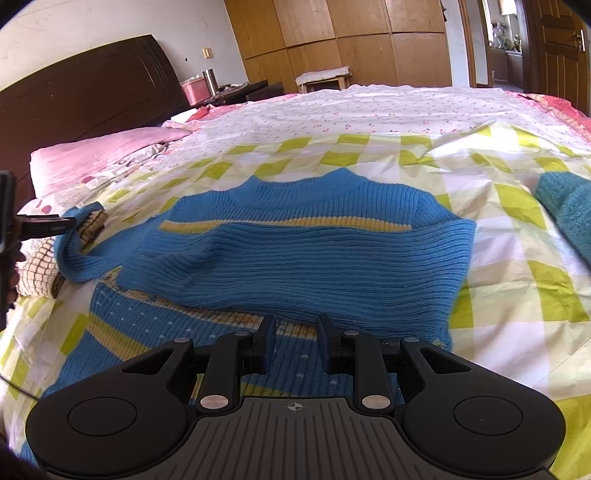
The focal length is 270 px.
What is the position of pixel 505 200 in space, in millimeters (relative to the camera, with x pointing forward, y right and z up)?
(212, 208, 53)

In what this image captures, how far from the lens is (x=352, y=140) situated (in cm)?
43.8

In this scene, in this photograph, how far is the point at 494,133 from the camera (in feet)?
1.055

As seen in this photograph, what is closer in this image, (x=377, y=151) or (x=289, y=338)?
(x=289, y=338)

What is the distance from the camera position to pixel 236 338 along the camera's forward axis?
0.088m

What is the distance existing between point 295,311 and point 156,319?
121 mm

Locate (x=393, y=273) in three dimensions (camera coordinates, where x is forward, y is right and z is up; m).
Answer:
(0.180, 0.067, -0.013)

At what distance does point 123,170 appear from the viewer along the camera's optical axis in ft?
2.342

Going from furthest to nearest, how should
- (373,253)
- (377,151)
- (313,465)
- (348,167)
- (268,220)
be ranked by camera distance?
(377,151) > (348,167) > (268,220) > (373,253) > (313,465)

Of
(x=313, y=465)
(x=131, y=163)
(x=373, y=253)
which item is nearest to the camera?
(x=313, y=465)

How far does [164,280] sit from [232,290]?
0.075 meters

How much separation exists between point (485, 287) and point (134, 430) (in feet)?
0.671

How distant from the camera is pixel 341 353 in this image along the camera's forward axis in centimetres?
8.9

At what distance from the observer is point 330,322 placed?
116 mm

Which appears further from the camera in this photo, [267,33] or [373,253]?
[267,33]

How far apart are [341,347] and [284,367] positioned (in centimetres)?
7.6

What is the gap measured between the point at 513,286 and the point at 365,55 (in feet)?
6.986

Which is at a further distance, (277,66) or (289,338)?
(277,66)

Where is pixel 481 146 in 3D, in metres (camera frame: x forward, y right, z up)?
(0.321, 0.276, 0.161)

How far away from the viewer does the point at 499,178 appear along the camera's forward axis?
0.237m

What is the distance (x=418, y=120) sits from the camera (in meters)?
0.473

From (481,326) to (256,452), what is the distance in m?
0.159

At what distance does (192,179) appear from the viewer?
1.456 feet
